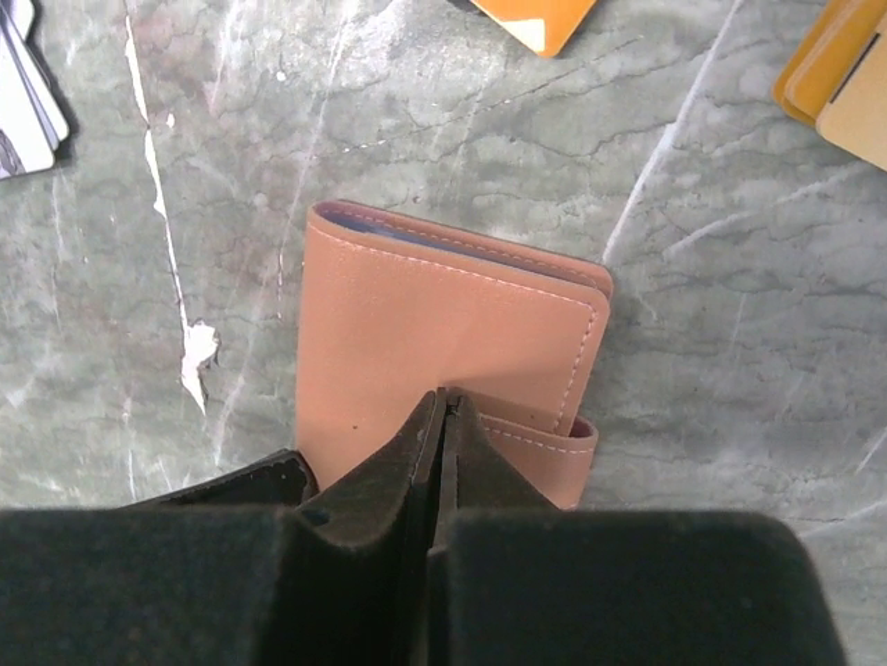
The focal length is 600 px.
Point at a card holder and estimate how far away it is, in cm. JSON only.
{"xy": [441, 305], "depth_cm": 13.8}
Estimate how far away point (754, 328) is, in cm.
13.8
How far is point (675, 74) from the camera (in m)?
0.123
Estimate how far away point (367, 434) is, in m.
0.161
